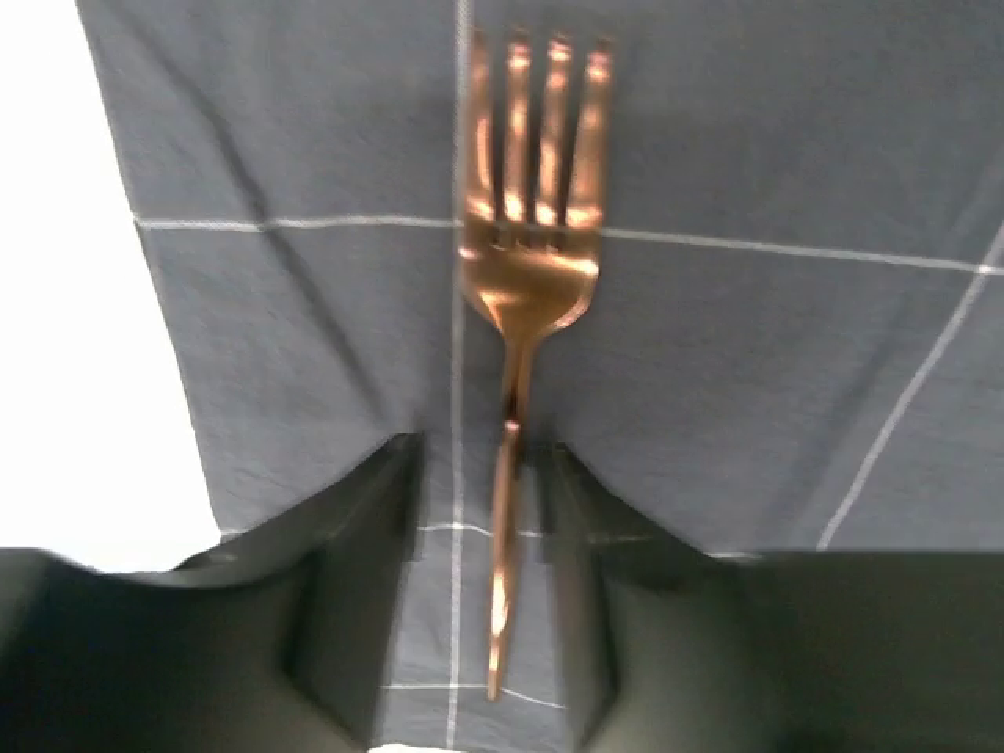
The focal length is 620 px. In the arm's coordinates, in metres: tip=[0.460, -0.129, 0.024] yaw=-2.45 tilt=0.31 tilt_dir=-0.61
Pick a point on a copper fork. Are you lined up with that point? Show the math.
Copper fork: at (527, 250)
Where the gripper would land: (478, 443)
Error right in the image ≈ 0.011 m
Error up in the image ≈ 0.052 m
Image right, in the arm's axes = (cos(yaw), sin(yaw)) = (cos(-2.45), sin(-2.45)) = (-0.770, -0.638)
Image up, in the arm's axes = (-sin(yaw), cos(yaw)) = (0.638, -0.770)
Move = error right * image right + error up * image up = 0.011 * (-0.770, -0.638) + 0.052 * (0.638, -0.770) = (0.025, -0.047) m
Target = tip + move = (0.460, -0.129) + (0.025, -0.047) = (0.485, -0.176) m
Length of the move = sqrt(0.025^2 + (-0.047)^2) = 0.053 m
Lined up (within 0.02 m)? 0.053 >= 0.02, so no
